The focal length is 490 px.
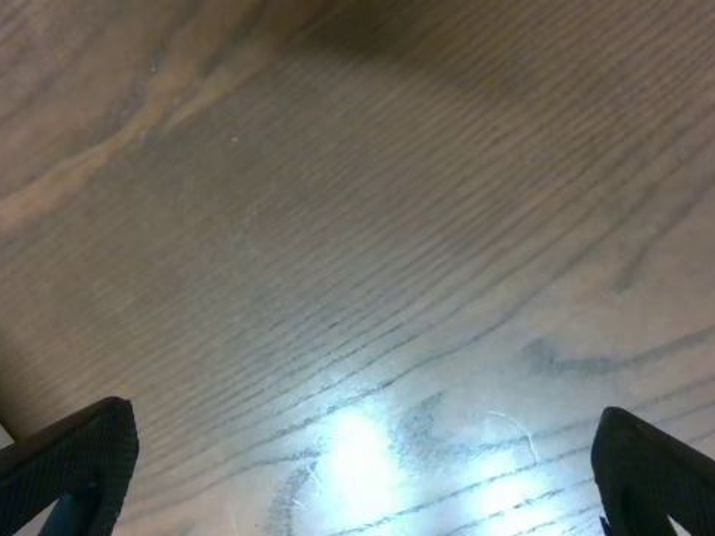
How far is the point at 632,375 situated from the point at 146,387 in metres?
0.249

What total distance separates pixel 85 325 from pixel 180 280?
0.059 meters

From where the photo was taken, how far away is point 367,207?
0.763ft

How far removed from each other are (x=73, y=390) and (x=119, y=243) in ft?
0.286

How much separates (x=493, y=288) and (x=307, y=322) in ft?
0.307

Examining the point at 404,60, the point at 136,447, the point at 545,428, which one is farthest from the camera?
the point at 545,428

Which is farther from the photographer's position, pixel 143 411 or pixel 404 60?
pixel 143 411

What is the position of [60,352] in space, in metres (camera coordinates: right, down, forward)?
(-0.159, 0.045, 0.257)

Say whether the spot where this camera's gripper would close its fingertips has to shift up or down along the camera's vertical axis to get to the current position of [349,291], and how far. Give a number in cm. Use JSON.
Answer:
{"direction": "up", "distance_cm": 2.3}

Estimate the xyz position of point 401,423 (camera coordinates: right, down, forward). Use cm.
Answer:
(2.3, 8.1, 25.1)

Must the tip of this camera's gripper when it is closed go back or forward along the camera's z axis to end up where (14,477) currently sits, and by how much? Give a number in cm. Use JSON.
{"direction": "back", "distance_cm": 3.0}

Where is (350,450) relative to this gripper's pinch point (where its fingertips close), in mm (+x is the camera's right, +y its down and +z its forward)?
(-3, 62, 160)

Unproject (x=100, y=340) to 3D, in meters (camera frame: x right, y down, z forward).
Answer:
(-0.136, 0.038, 0.254)

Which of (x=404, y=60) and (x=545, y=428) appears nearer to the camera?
(x=404, y=60)

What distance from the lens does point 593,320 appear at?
9.23 inches

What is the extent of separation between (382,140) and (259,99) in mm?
61

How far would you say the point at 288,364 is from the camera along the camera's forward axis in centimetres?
24.9

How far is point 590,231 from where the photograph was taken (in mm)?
227

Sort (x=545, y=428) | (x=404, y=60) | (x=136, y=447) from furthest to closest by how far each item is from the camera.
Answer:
1. (x=545, y=428)
2. (x=404, y=60)
3. (x=136, y=447)

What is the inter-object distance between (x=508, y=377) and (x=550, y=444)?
0.043 metres

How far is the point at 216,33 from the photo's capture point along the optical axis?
22.3 centimetres

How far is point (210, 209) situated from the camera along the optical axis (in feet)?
0.781

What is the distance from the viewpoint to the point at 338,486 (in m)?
0.259

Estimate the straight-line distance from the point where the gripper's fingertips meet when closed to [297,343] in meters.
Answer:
0.155

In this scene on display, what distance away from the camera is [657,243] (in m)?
0.226

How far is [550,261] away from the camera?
23.1 centimetres

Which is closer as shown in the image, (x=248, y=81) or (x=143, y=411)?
(x=248, y=81)
